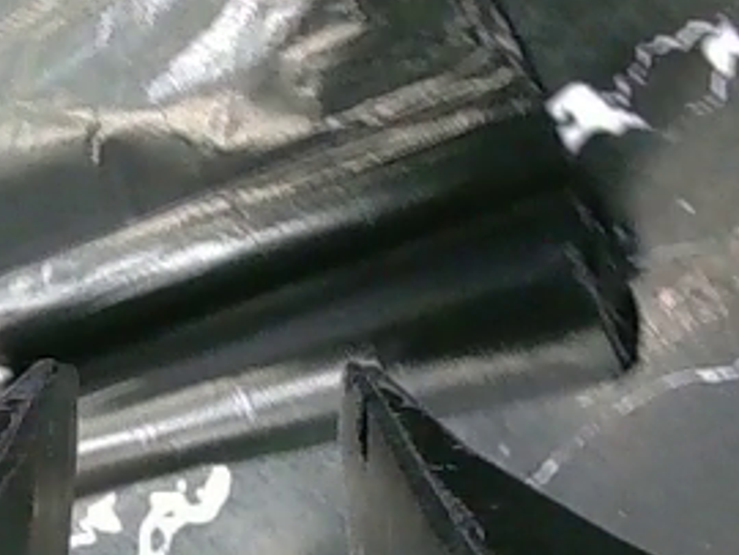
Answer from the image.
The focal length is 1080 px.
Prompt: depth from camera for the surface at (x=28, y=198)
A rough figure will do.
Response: That's 8 inches.

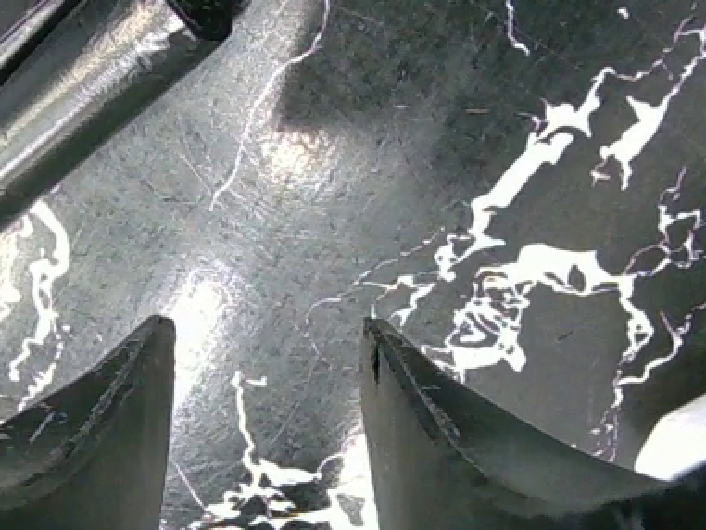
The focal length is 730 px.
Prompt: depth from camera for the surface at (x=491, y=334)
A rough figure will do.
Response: That's 8 inches.

